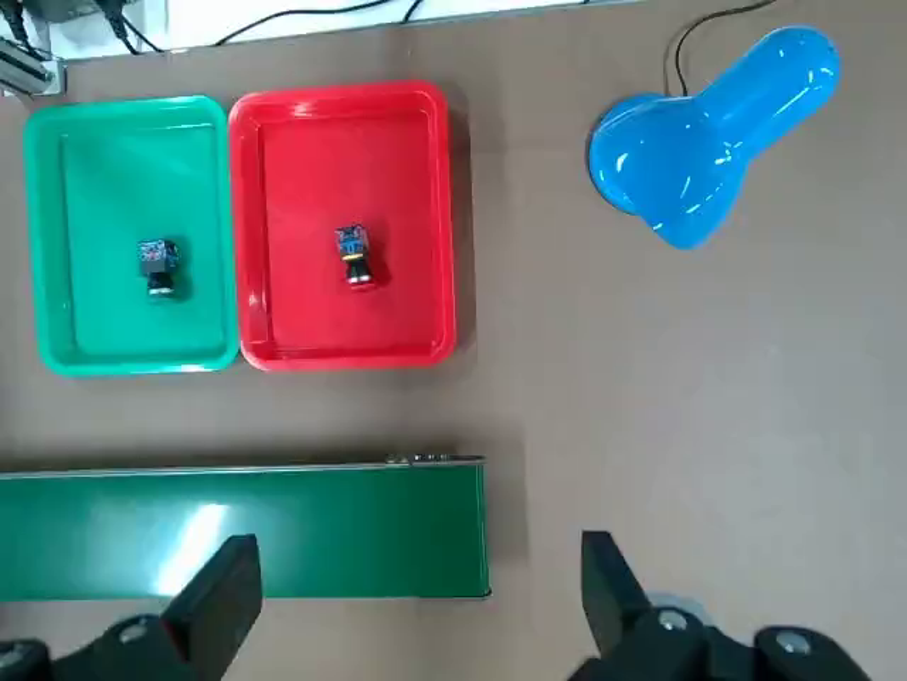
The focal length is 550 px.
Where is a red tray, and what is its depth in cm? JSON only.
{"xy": [329, 159], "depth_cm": 67.2}
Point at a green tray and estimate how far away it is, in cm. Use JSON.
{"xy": [121, 173], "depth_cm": 69.4}
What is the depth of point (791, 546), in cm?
65.1
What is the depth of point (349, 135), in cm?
66.9
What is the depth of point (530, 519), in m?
0.674
